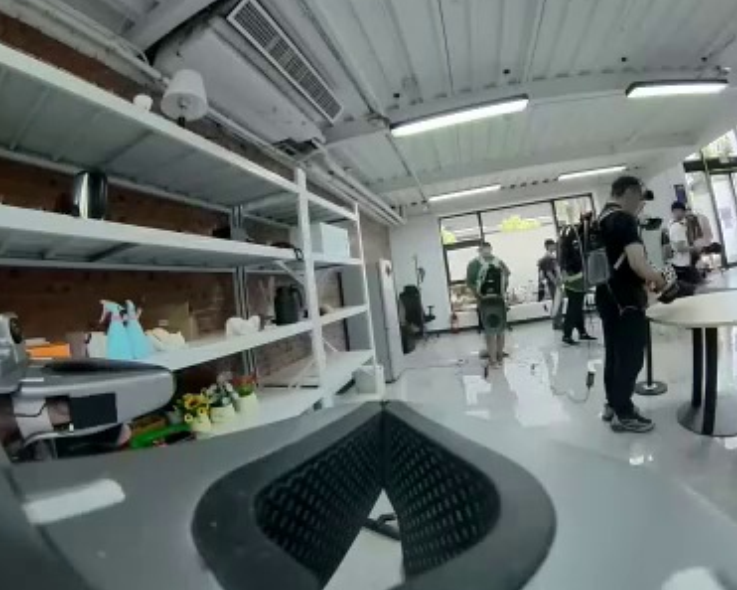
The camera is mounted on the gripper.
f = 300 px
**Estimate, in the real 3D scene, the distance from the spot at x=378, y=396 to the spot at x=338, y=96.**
2.74 m

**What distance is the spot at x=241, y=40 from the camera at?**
1.31 m

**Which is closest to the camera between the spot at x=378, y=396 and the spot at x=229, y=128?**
the spot at x=229, y=128

